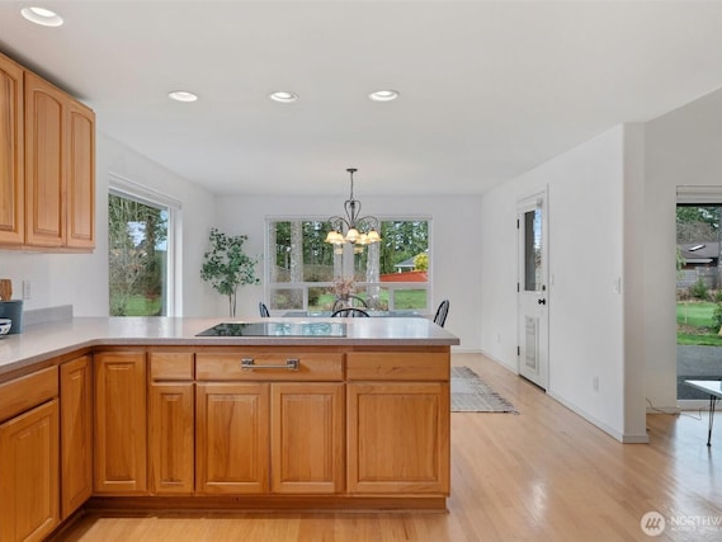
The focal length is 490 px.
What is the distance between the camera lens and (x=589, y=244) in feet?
13.4

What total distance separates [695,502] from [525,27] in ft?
8.55

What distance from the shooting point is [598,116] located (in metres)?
3.40

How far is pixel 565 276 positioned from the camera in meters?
4.51

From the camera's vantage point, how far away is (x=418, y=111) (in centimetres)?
322

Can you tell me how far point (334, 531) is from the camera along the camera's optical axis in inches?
92.9

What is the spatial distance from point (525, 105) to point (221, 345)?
239cm

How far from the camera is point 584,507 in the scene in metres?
2.61

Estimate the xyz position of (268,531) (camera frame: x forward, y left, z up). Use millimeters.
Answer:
(2361, 451, -1264)

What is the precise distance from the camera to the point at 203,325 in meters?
2.93

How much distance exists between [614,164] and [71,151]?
367 cm

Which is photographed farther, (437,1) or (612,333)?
(612,333)

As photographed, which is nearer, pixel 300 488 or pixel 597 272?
pixel 300 488

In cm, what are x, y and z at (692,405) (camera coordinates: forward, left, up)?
(443, -297, -121)

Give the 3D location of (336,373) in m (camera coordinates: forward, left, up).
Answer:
(2.47, 0.12, -0.52)

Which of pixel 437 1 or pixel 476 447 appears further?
pixel 476 447

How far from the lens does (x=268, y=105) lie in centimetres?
311

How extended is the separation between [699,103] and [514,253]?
2.27m

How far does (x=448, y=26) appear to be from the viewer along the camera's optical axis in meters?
2.10

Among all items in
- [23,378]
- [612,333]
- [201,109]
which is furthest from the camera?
[612,333]

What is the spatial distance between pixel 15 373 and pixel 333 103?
7.29 ft

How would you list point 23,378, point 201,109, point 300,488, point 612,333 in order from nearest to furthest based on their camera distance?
point 23,378, point 300,488, point 201,109, point 612,333

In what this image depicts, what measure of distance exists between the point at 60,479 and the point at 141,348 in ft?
2.15
